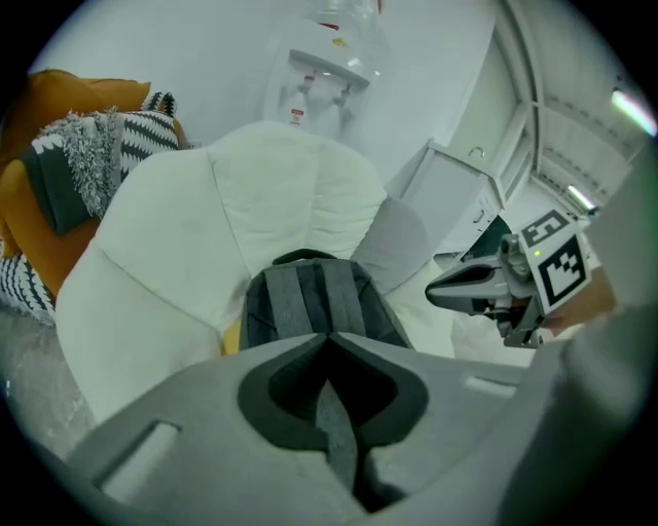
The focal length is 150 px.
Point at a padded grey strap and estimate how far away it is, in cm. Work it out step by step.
Position in the image: (339, 278)
Edges: (328, 300), (357, 295)
Size in the image = sqrt((357 - 328)^2 + (300 - 295)^2) = 29 px
Real size: about 6.1 cm
Depth = focal length * real size / size in the image = 150 * 6.1 / 29 = 31.6 cm
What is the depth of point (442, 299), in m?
0.16
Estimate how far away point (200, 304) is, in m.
0.23
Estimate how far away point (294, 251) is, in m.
0.36
